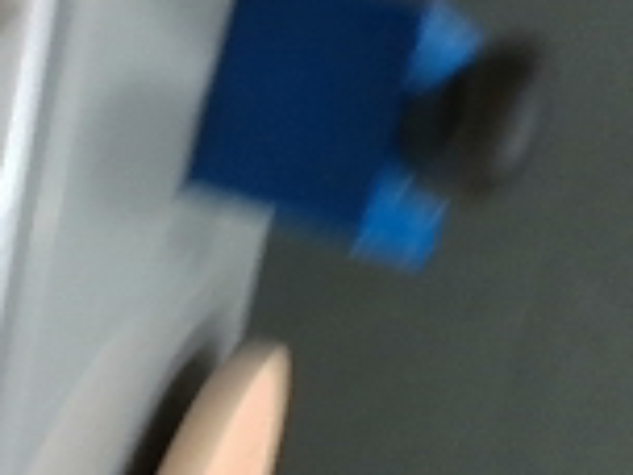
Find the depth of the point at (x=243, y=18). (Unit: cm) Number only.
25.1
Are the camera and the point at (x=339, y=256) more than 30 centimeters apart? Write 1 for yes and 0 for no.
1
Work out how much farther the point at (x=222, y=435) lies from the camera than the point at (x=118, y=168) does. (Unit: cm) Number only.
6.5
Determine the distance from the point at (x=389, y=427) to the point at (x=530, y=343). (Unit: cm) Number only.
6.7
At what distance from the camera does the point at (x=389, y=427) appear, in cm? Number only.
51.6
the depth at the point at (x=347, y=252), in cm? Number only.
50.7
